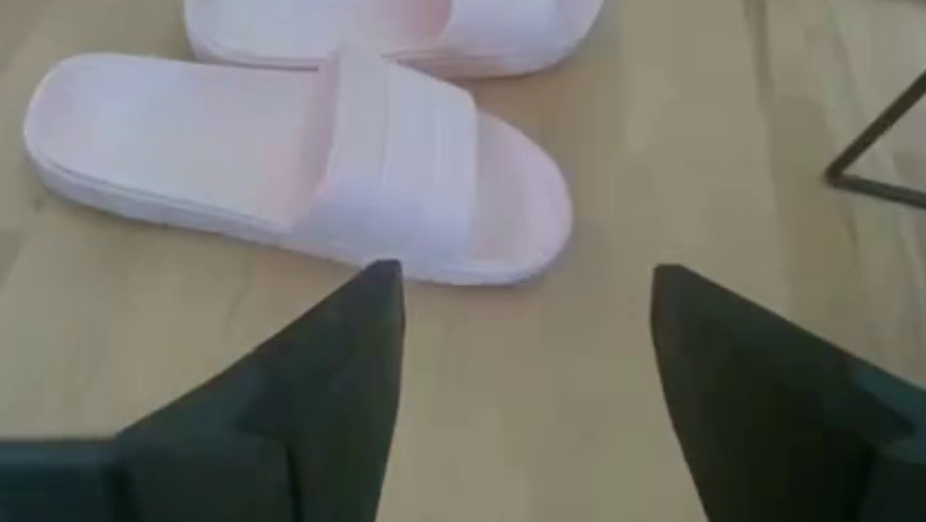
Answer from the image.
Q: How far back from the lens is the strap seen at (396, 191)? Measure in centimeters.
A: 30.6 cm
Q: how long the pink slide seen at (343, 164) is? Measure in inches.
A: 10.0 in
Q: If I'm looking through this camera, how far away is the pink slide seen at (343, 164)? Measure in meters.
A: 0.300 m
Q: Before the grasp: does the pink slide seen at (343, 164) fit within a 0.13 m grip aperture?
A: yes
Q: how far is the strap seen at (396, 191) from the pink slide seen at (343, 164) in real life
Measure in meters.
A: 0.025 m
